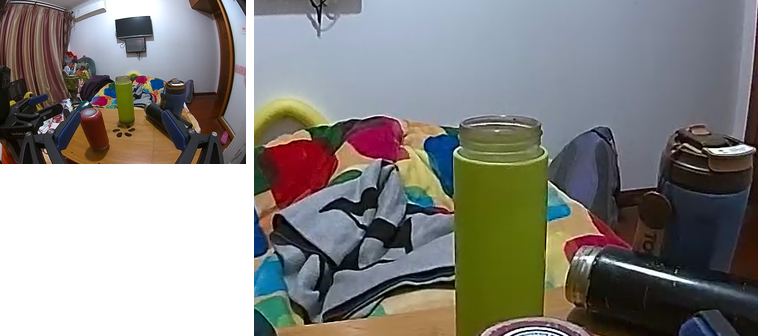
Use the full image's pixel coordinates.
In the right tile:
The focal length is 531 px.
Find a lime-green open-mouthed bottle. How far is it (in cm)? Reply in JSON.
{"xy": [499, 243], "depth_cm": 33.9}
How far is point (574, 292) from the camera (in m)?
0.425
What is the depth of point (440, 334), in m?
0.424
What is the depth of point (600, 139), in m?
2.047
